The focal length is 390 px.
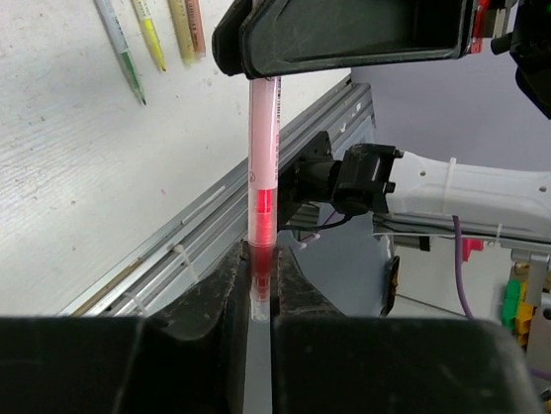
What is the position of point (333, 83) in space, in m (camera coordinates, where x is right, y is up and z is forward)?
(0.097, 0.204, 0.645)

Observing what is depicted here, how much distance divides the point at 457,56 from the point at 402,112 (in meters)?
0.653

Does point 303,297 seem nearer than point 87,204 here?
Yes

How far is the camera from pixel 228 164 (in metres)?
0.451

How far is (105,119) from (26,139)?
64 mm

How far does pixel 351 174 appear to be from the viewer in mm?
485

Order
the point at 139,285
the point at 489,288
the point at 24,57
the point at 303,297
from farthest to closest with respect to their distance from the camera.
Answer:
the point at 489,288 > the point at 139,285 > the point at 24,57 > the point at 303,297

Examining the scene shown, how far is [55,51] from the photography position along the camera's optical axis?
0.284 m

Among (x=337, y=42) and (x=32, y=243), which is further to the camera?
(x=32, y=243)

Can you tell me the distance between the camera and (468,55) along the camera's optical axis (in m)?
0.631

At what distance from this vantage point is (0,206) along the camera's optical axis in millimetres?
265

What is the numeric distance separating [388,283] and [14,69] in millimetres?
919

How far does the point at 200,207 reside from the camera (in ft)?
1.390

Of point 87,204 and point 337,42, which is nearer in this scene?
point 337,42

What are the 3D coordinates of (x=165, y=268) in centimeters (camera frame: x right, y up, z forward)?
(-11.1, -6.3, 39.4)

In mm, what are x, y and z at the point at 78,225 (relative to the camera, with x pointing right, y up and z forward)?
(-158, -15, 312)

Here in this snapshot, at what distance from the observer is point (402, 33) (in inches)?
5.28

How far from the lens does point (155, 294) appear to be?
0.386 m

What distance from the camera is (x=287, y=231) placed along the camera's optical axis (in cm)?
57.2

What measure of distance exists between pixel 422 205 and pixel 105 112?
1.141ft

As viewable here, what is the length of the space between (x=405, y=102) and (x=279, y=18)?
68.8 centimetres

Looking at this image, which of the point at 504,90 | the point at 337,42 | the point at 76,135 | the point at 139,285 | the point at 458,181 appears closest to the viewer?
the point at 337,42

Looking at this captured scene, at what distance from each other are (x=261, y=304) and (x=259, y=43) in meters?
0.088
